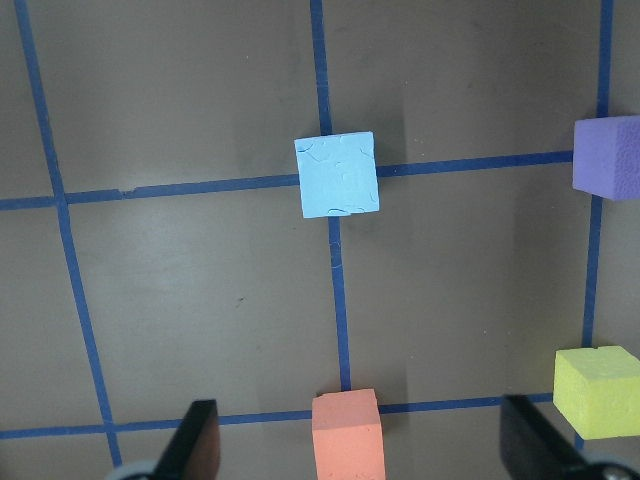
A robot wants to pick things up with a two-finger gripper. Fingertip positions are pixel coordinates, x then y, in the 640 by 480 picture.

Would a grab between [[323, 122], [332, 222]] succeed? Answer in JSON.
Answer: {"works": true}

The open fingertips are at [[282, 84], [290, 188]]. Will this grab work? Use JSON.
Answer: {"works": false, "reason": "finger_hits_object"}

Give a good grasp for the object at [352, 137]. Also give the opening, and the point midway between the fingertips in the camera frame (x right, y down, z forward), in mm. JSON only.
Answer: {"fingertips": [[288, 177], [385, 167]], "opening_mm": 80, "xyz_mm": [12, -56, 382]}

